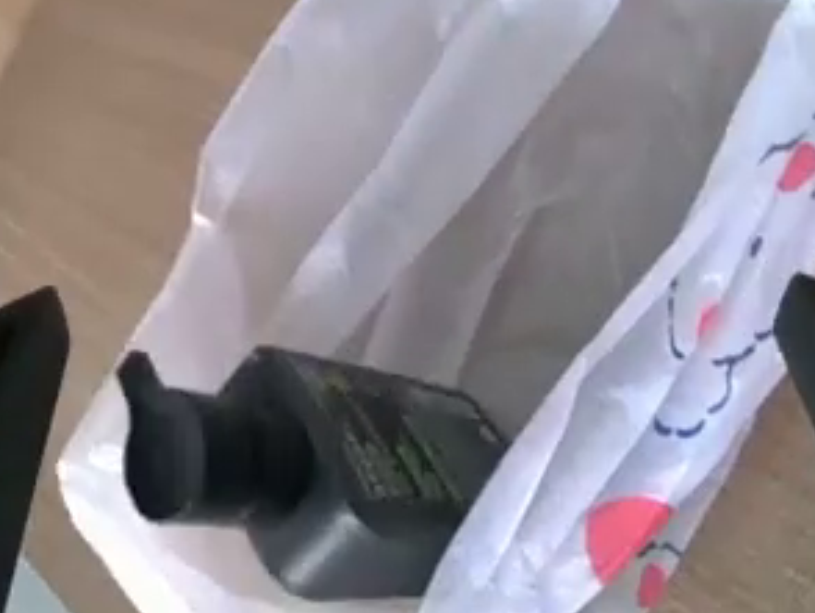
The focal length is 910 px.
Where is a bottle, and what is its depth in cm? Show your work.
Position in the image: (336, 456)
Opposite edges: (272, 572), (324, 362)
Size in the image = √((324 - 272)² + (572 - 362)²) = 216 px
Physical size ≈ 5.4 cm
Depth = focal length × physical size / size in the image = 910 × 5.4 / 216 = 22.8 cm
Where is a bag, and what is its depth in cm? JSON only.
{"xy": [602, 70], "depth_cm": 30.3}
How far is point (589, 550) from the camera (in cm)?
22.5
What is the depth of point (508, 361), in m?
0.309
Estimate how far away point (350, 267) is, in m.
0.332
